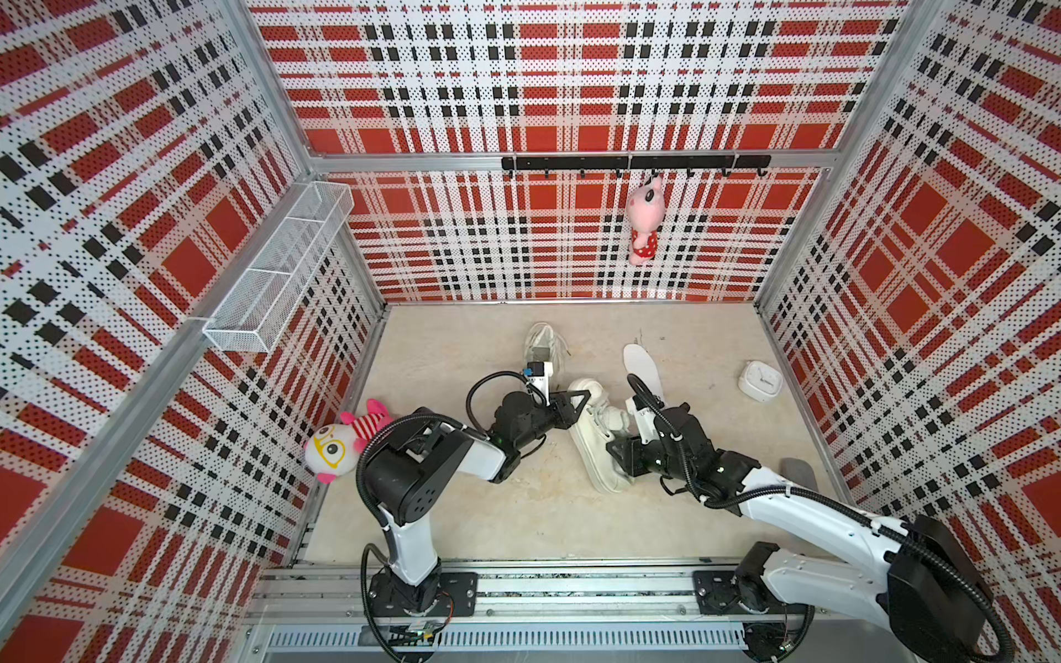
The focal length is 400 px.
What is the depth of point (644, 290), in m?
1.27
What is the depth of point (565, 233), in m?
1.11
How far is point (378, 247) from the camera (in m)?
1.12
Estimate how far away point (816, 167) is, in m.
0.95
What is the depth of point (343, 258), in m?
1.09
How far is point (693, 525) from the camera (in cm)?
83.7
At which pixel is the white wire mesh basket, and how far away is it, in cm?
(251, 315), 69.9 cm
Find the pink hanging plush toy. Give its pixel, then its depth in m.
(644, 207), 0.914 m
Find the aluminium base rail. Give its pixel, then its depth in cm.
(518, 615), 74.1 cm
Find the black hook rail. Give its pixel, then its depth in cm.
(615, 162), 90.2 cm
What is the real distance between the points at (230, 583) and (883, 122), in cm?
150.4
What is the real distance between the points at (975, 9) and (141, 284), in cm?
131.8
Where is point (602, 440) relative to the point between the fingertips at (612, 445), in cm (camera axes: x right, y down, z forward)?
-1.9, -0.8, 1.5
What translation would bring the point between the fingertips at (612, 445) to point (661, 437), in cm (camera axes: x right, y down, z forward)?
5.2, -5.9, -18.1
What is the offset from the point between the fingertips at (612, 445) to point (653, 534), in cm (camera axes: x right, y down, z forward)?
8.3, 18.1, 0.0
